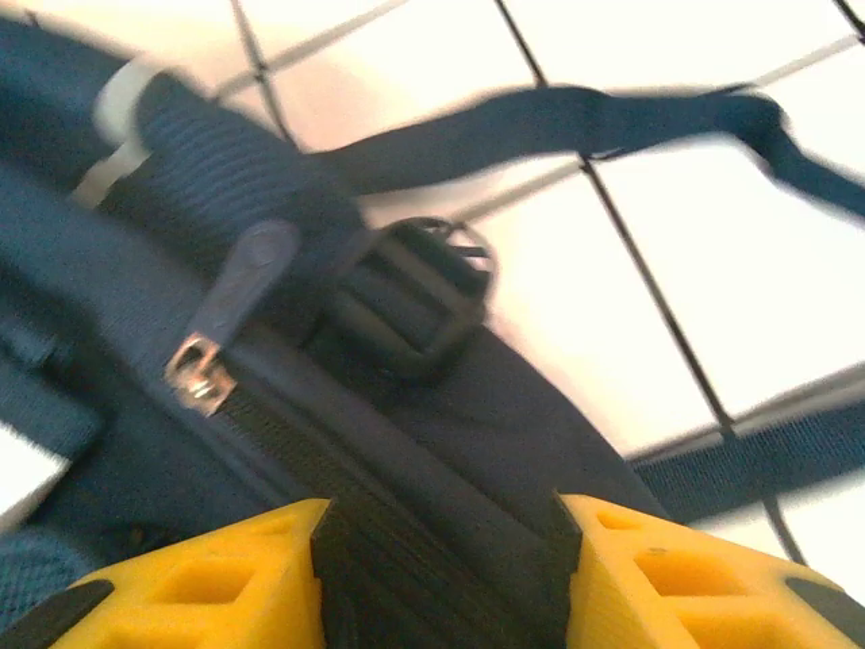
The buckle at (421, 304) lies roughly 2.4 inches from the fingertips.
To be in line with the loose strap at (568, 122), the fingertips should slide 1.8 inches to the right.
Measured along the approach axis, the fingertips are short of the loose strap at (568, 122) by 5.3 inches.
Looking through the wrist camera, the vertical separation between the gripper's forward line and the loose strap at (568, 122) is 2.1 inches up.
